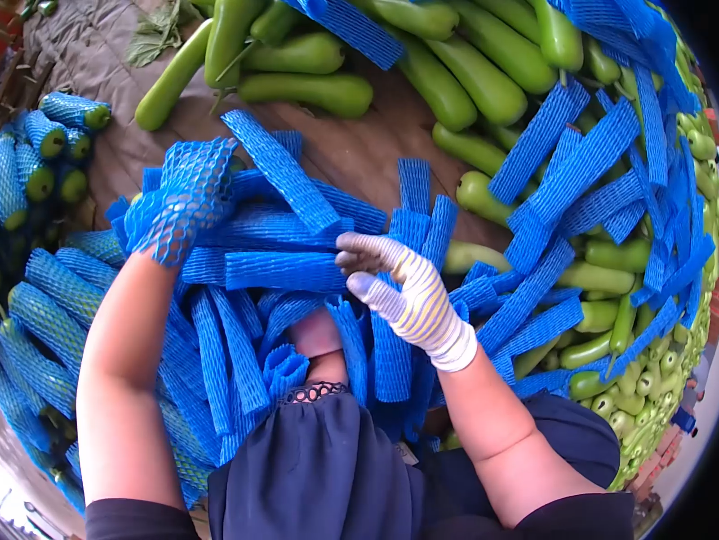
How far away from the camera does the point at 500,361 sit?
43.8cm

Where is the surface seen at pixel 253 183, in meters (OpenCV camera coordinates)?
(-0.147, -0.121, 0.354)

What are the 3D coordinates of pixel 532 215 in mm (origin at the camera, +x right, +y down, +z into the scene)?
(277, -81, 368)

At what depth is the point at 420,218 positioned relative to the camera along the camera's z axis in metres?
0.423

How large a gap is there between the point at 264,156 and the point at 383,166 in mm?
199

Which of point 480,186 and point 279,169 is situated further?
point 480,186

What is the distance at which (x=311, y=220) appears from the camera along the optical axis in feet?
1.049

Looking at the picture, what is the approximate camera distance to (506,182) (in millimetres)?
374

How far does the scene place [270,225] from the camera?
1.164 ft

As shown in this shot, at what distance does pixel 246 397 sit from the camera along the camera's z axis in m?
0.311

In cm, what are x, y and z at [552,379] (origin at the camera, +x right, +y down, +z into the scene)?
(44.6, 24.4, 47.6)

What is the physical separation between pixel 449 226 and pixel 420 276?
0.685 ft

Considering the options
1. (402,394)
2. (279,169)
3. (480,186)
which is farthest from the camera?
(480,186)

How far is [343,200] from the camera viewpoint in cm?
39.1

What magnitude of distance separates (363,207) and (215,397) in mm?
345

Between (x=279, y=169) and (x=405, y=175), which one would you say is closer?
(x=279, y=169)

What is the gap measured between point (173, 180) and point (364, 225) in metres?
0.279

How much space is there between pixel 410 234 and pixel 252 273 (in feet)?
0.765

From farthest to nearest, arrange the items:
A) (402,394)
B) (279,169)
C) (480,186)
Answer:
1. (480,186)
2. (402,394)
3. (279,169)

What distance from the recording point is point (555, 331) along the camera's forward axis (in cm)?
41.3

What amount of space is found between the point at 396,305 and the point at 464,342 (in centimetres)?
8.3

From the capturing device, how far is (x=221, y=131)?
377mm
